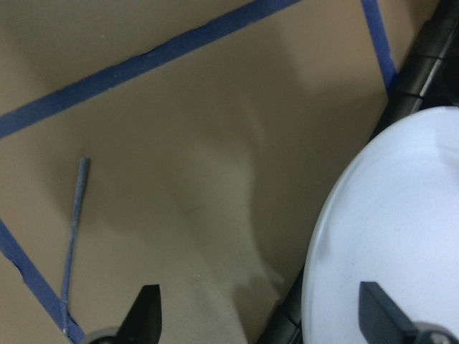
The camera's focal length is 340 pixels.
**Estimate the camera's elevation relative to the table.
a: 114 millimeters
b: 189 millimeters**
b

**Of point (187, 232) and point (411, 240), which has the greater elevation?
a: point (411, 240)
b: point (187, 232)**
a

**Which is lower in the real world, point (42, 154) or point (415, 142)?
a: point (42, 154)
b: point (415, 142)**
a

